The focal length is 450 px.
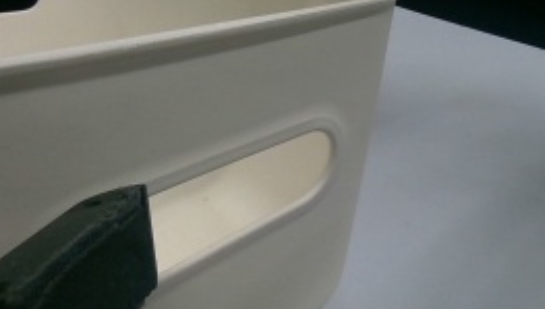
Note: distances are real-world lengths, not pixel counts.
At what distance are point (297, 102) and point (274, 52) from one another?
0.020m

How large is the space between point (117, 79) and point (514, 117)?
0.406 metres

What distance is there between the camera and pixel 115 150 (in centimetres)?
10.3

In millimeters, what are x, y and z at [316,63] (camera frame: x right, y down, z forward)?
(13, -27, 134)

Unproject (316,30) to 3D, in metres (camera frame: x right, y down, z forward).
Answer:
(0.013, -0.035, 0.127)

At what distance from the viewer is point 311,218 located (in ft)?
0.564

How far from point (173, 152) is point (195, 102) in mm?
13

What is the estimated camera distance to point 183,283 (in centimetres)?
13.6

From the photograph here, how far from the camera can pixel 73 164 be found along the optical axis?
9.9cm

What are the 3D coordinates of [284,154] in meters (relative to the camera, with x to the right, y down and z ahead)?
(0.007, 0.000, 0.238)

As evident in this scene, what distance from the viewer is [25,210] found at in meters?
0.096

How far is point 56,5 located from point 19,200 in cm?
26.0

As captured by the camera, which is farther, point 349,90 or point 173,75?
point 349,90

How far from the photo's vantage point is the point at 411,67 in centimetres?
51.1

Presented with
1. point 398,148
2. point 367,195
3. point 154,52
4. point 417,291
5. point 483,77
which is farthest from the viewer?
point 483,77

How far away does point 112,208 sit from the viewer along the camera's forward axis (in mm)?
79

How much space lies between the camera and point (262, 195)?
0.267 metres

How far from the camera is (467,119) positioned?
0.399 meters

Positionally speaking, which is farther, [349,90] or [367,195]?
[367,195]

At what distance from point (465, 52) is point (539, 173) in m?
0.284

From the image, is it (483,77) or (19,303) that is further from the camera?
(483,77)

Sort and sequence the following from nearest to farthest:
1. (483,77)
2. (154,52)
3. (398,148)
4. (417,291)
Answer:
(154,52), (417,291), (398,148), (483,77)
